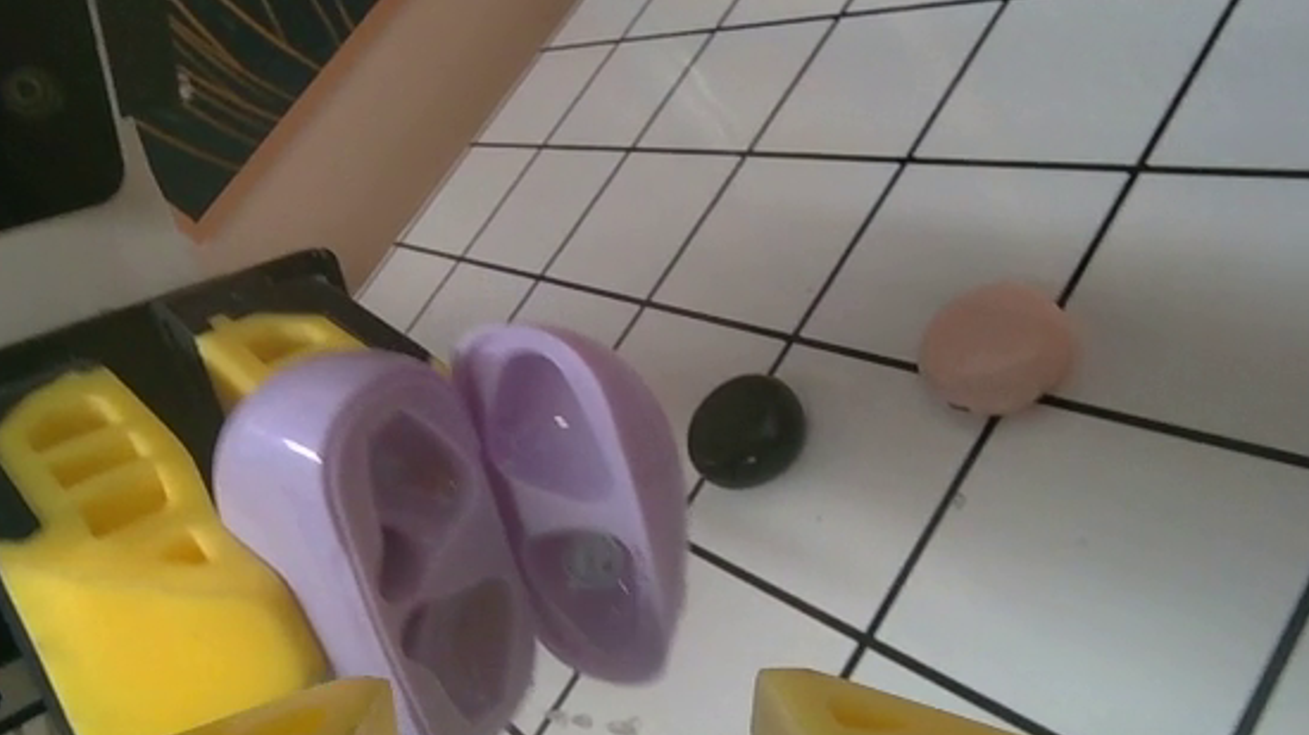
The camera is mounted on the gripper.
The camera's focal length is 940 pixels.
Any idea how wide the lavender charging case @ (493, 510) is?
44 mm
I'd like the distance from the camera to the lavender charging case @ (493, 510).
104 mm
